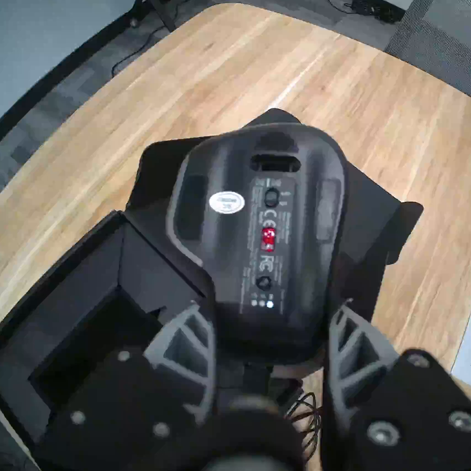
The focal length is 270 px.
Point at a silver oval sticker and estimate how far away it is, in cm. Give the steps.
Position in the image: (225, 202)
Edges: (209, 203), (244, 201)
Size in pixels = √((244 - 209)² + (203 - 201)²) = 35 px
Actual size ≈ 1.5 cm
Depth = focal length · actual size / size in pixels = 270 · 1.5 / 35 = 11.6 cm
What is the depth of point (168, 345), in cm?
8.0
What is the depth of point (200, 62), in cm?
51.6
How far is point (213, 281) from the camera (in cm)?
10.8
